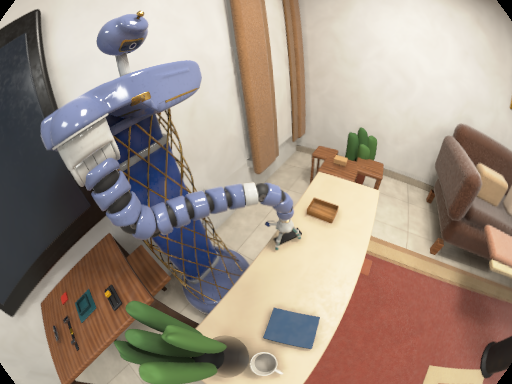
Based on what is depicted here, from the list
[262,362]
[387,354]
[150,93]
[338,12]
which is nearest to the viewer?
[150,93]

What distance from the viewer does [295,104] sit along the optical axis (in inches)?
87.98

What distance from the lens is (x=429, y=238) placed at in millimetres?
1342

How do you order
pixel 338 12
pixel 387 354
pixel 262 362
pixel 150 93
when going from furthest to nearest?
pixel 338 12, pixel 387 354, pixel 262 362, pixel 150 93

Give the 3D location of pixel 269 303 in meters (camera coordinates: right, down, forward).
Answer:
(0.062, 0.512, 0.746)

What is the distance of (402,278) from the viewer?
3.676ft

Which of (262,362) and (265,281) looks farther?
(265,281)

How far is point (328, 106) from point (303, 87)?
16.86 inches

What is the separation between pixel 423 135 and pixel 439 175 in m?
0.619

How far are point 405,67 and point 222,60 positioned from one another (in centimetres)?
200.3

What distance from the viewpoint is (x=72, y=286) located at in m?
0.566

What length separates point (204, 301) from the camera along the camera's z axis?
1.080 meters

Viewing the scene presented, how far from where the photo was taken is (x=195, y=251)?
1022mm

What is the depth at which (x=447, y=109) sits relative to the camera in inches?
46.22

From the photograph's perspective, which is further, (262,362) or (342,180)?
(342,180)

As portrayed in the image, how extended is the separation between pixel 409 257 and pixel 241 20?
251.2cm

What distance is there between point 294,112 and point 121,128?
86.19 inches

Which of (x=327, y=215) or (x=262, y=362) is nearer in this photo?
(x=262, y=362)

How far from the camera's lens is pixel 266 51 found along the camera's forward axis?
1.381m

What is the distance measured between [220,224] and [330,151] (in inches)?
57.69

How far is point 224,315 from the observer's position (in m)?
0.715

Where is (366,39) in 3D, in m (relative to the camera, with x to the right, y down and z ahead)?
(1.276, -1.761, 1.351)

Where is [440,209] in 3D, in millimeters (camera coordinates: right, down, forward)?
(1930, 183, 1248)
